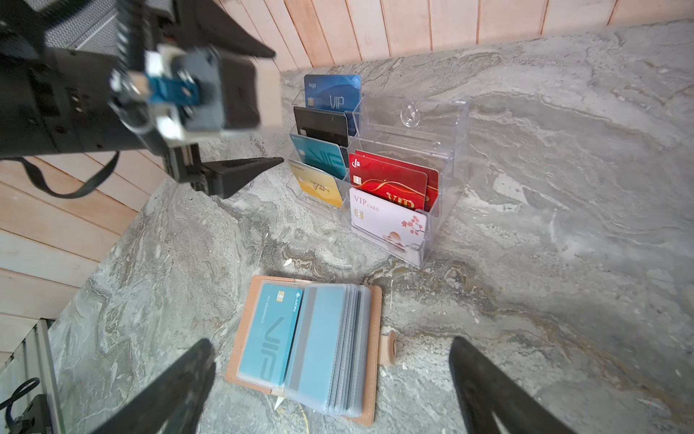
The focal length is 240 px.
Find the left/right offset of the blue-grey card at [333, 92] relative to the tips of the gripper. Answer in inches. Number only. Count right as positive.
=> +0.3
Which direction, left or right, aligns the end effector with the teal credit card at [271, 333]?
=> left
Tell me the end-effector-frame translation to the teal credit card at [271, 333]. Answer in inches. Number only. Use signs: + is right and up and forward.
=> -2.4, -5.3, +4.5
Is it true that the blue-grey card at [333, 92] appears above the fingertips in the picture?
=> yes
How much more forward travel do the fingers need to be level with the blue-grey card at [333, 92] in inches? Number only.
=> 9.2
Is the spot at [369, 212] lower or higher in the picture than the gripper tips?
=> higher
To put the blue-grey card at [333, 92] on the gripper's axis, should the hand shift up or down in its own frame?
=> up
